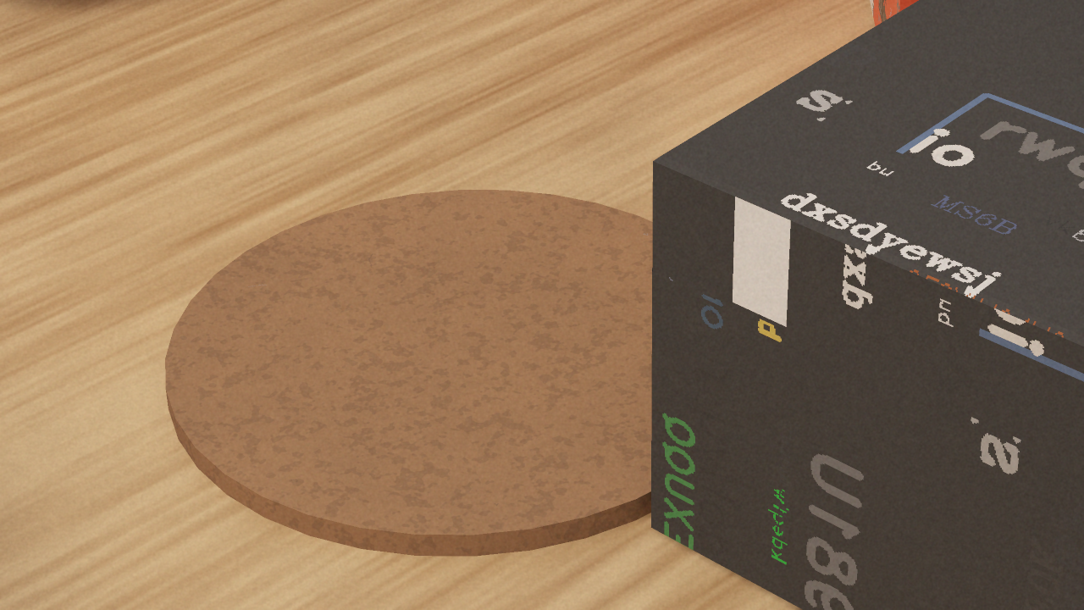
Tell me the distance between the camera and point (37, 267). Round it.
Answer:
I'd estimate 42 cm.
Tell me the distance between the camera and the coaster located at (428, 374). Round it.
Answer:
I'd estimate 39 cm.
Tell me the distance between the camera and point (490, 98). Round it.
Answer:
I'd estimate 47 cm.
Tell me the distance between the camera and point (626, 508). Round it.
Answer:
I'd estimate 36 cm.
Tell me the distance between the camera and point (617, 416). Round it.
Answer:
I'd estimate 38 cm.
